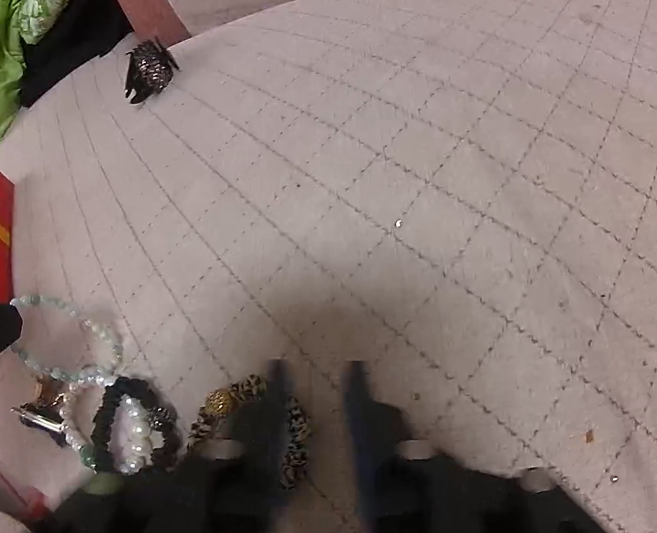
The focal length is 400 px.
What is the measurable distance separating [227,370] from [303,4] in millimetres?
363

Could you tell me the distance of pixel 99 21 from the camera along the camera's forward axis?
0.451 meters

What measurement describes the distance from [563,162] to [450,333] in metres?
0.107

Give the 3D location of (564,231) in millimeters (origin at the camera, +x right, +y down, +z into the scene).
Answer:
(107, -16, 158)

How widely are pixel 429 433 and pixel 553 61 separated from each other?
0.235m

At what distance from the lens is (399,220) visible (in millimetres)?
189

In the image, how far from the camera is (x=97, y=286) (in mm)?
238

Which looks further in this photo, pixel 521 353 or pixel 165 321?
pixel 165 321

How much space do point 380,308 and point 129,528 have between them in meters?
0.132

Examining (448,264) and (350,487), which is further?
(448,264)

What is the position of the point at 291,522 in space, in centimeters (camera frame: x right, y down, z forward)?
(-1.4, 10.3, 13.7)

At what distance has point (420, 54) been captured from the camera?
0.803 ft

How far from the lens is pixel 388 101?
231mm

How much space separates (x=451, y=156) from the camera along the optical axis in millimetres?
197

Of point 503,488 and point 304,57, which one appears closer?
point 503,488

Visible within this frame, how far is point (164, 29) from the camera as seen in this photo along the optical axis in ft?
1.398

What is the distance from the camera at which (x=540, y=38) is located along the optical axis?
22.0 centimetres

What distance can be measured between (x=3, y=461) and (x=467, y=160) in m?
0.367

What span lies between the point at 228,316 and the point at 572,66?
0.260 metres

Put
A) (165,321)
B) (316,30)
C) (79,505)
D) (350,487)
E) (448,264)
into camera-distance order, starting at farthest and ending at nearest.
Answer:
(316,30) → (165,321) → (448,264) → (350,487) → (79,505)

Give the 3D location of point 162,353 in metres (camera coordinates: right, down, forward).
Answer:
(-0.089, 0.047, 0.197)

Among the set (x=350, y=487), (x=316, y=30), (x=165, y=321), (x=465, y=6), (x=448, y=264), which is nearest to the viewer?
(x=350, y=487)

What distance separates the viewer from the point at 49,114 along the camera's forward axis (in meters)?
0.431
